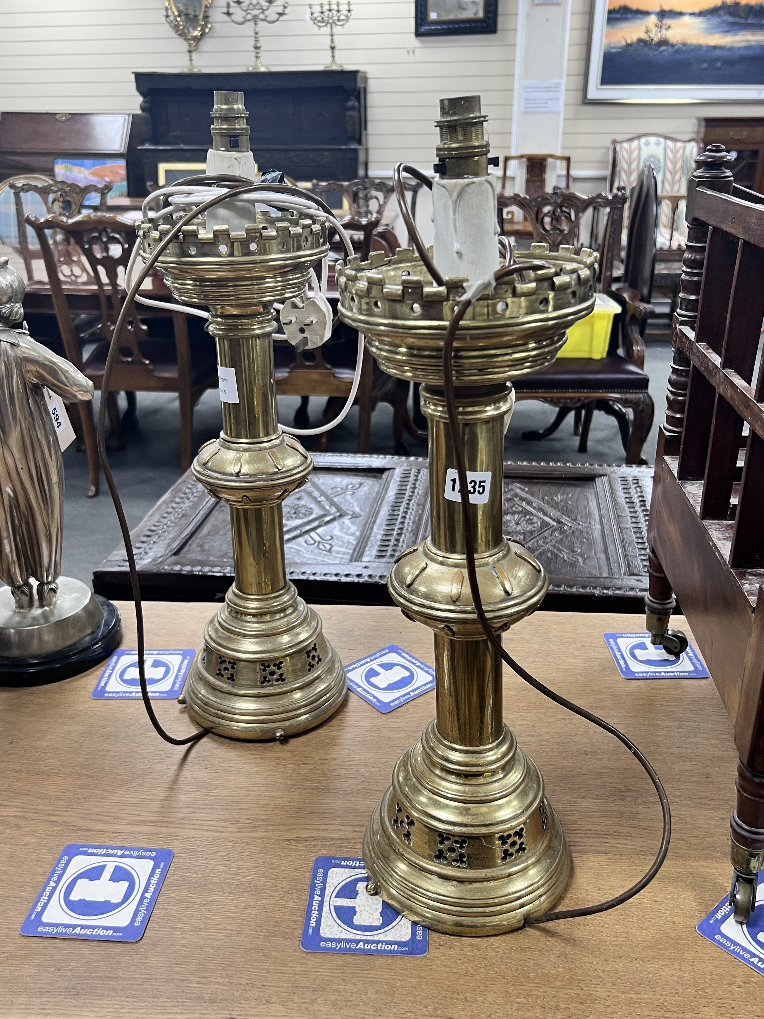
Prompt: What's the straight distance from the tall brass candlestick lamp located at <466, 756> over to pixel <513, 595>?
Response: 0.137 m

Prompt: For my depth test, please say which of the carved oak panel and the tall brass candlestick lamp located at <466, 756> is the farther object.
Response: the carved oak panel

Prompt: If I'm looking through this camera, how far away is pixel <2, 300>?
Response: 1.144 m

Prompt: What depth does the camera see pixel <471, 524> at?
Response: 0.913 m

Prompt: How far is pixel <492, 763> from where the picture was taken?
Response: 0.969 m

